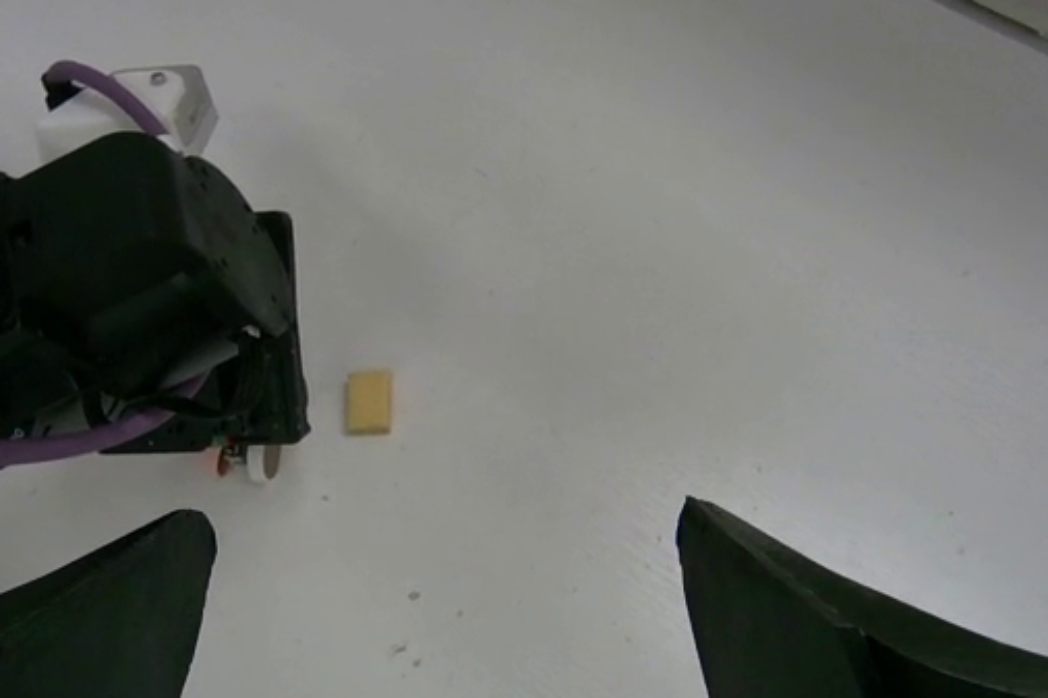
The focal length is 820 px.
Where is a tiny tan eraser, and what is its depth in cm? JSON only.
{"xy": [369, 417], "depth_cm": 43.1}
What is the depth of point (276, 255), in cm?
25.8
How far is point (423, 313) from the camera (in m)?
0.462
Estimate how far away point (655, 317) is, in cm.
45.0
